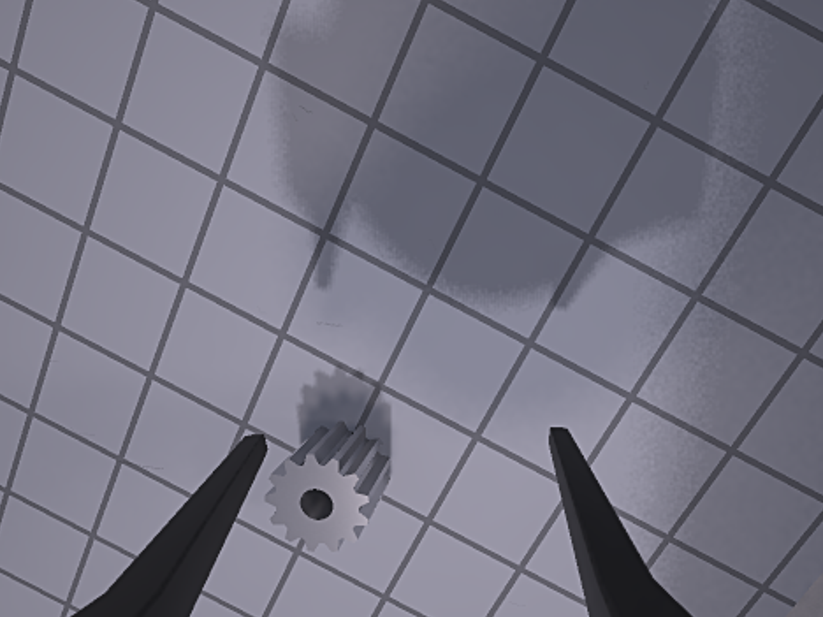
From where the fingers are now, what move reaches the gear @ [336, 480]? Give all three directions. Answer in inches.
Answer:
Head 0.8in to the left, 0.9in down and 0.5in forward.
need to line the fingers up with point [695, 354], which way, left or right?
Answer:
The answer is right.
How should I move — left/right, up/down — so the gripper aims at point [78, 29]? Answer in inches.
Answer:
That's 3.6in to the left and 3.3in up.
